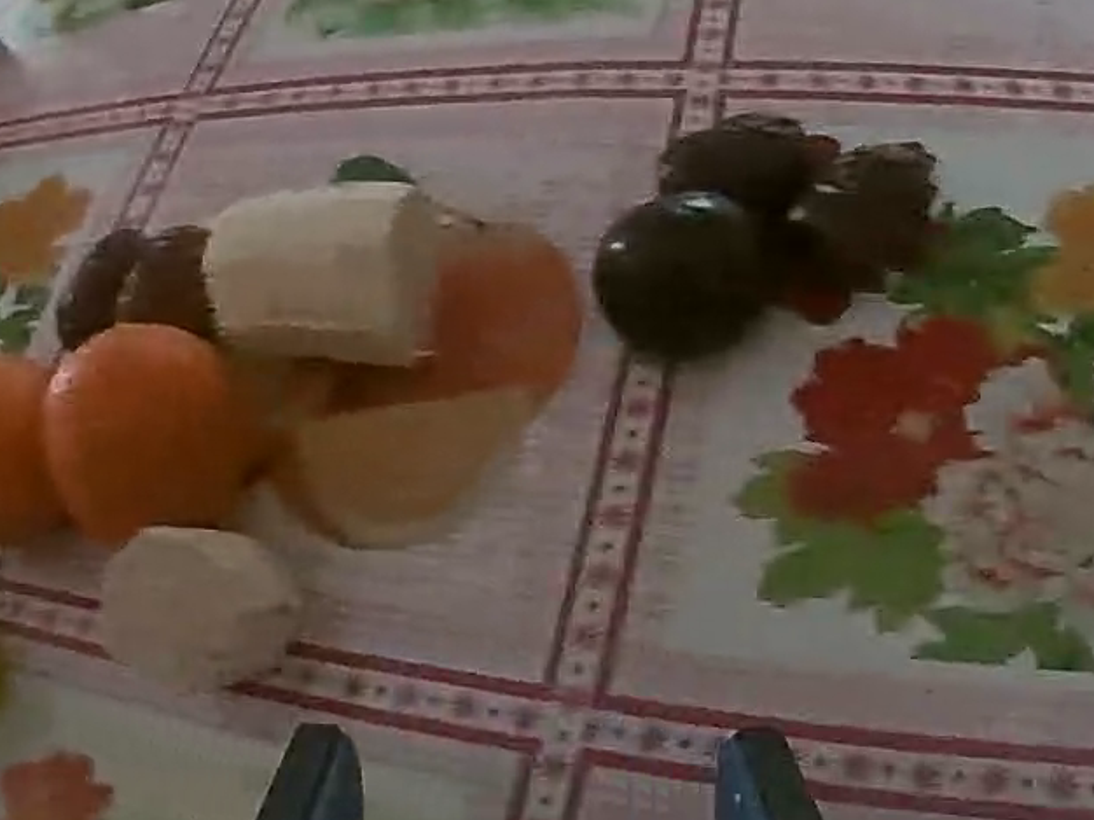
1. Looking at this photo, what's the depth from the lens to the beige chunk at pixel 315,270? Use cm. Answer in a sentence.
From where the picture was taken, the beige chunk at pixel 315,270 is about 16.7 cm away.
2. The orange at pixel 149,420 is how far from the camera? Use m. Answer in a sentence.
Along the camera's viewing axis, the orange at pixel 149,420 is 0.157 m out.
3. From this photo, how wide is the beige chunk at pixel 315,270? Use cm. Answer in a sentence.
For the beige chunk at pixel 315,270, the width is 2.8 cm.
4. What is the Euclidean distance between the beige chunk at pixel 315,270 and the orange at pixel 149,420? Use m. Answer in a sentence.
The distance separating the beige chunk at pixel 315,270 and the orange at pixel 149,420 is roughly 0.036 m.
